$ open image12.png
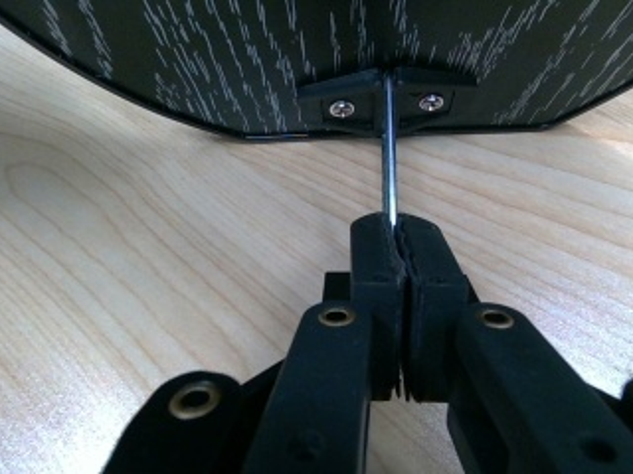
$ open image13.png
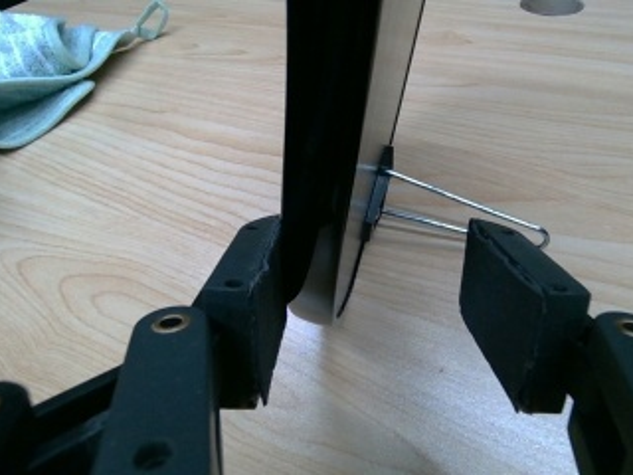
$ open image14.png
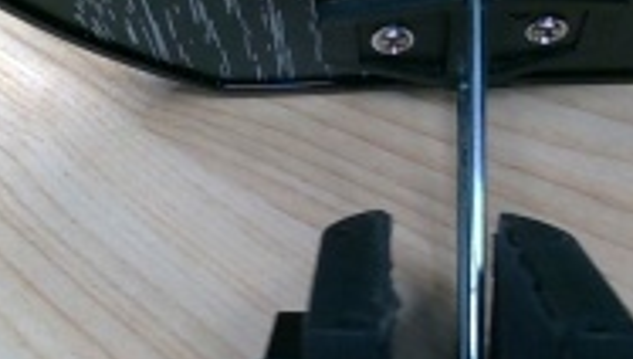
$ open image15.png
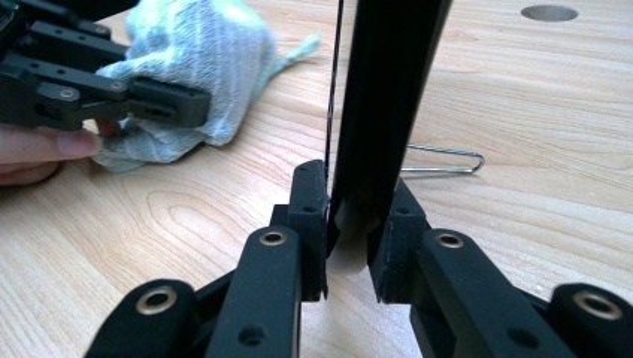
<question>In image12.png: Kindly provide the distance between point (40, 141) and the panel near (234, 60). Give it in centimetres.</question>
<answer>8.3</answer>
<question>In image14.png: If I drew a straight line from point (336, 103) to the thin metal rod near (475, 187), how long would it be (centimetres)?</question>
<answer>4.7</answer>
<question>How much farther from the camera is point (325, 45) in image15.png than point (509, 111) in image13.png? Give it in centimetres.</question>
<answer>7.8</answer>
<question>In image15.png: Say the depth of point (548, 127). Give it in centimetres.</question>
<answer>20.0</answer>
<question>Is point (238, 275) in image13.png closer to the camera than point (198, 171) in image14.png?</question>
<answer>yes</answer>
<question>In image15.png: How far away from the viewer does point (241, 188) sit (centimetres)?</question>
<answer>19.0</answer>
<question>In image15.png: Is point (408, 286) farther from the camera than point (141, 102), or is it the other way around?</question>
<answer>point (141, 102)</answer>
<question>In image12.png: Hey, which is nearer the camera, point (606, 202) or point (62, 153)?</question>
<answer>point (606, 202)</answer>
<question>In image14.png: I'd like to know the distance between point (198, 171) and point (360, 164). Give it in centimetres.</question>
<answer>2.8</answer>
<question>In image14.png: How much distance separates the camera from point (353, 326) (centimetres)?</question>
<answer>7.1</answer>
